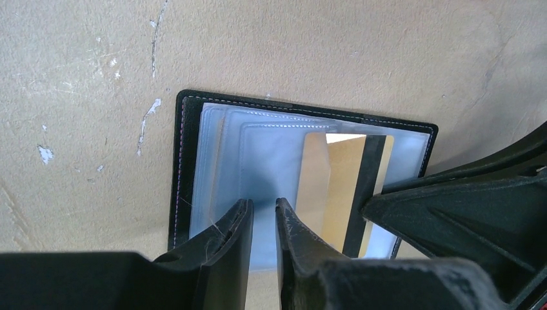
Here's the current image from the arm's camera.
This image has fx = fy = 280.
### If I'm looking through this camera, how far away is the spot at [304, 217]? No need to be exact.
~17 cm.

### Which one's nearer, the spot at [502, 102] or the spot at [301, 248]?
The spot at [301, 248].

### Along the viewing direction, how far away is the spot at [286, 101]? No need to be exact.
~15 cm.

